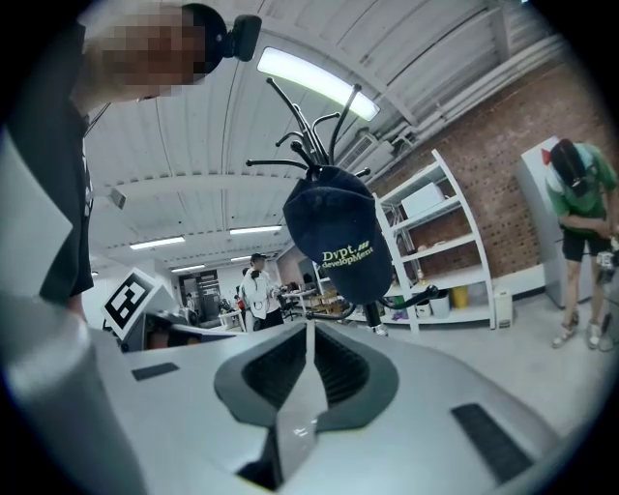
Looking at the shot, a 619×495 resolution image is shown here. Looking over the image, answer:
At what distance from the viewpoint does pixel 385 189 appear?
7.651 ft

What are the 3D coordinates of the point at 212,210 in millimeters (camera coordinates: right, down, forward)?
(-1974, -826, 2552)

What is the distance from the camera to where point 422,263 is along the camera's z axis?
1.957 m

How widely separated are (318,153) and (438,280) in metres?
2.063

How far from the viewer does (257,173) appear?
209.4cm

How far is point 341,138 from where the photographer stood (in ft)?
5.856

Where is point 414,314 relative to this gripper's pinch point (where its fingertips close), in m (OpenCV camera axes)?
(1.345, 0.766, 1.466)

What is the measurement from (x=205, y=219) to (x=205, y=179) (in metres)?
1.377

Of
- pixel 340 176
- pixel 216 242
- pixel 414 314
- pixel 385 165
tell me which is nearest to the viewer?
pixel 340 176

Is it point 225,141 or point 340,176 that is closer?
point 340,176

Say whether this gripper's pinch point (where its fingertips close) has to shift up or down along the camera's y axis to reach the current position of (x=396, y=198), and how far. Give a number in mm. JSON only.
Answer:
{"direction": "up", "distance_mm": 805}

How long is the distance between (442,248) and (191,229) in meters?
4.574

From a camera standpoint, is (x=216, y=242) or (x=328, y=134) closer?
(x=328, y=134)

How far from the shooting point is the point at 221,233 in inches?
140.66

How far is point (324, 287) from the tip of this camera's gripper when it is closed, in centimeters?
366.1

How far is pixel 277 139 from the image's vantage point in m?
1.596

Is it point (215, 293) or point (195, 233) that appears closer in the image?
point (195, 233)

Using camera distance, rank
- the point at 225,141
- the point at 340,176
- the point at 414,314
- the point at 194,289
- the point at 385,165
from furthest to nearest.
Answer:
the point at 194,289 > the point at 385,165 > the point at 414,314 > the point at 225,141 > the point at 340,176

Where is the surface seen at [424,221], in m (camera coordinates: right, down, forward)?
(1.679, -0.439, 1.830)

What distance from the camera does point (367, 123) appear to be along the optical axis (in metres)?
1.558

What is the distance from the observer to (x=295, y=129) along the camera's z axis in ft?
4.947

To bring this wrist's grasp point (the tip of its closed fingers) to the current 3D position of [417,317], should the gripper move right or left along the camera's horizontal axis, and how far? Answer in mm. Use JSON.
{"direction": "right", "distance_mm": 1396}

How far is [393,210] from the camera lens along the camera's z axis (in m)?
2.179

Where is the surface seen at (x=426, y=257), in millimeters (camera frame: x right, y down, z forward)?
(1763, 95, 1900)

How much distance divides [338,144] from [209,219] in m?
2.960

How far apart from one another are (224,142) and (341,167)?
1722 millimetres

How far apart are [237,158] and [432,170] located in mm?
2413
